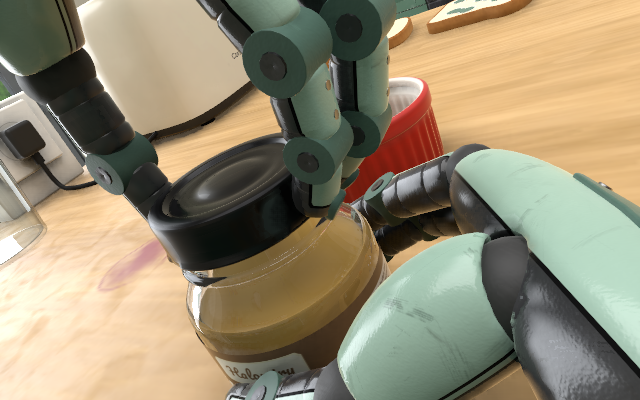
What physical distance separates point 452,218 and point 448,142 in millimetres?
163

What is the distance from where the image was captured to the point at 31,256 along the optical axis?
430mm

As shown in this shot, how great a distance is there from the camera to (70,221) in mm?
478

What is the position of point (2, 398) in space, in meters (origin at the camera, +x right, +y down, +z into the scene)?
(-0.168, 0.105, 0.244)

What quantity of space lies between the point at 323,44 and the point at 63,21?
66 mm

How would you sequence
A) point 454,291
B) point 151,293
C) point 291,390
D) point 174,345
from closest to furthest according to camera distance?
point 454,291 → point 291,390 → point 174,345 → point 151,293

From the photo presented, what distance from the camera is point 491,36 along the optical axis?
451mm

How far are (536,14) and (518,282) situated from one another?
468mm

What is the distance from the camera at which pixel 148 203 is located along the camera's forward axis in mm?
132

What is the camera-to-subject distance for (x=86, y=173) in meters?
0.65

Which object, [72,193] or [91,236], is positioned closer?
[91,236]

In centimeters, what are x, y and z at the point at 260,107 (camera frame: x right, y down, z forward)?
(-7.5, -11.7, 57.9)

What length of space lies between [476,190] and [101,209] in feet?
1.49

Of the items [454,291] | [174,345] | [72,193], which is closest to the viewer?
[454,291]

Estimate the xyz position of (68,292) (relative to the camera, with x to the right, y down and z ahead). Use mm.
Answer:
(-179, 66, 327)

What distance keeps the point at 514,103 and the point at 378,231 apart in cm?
18.6

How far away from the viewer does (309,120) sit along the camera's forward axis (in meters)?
0.09

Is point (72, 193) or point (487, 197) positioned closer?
point (487, 197)

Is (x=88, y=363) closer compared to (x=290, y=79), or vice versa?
(x=290, y=79)

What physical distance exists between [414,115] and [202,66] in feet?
1.42

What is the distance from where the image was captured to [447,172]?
0.399 feet

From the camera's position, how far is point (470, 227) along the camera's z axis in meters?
0.09

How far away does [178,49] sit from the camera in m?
0.57
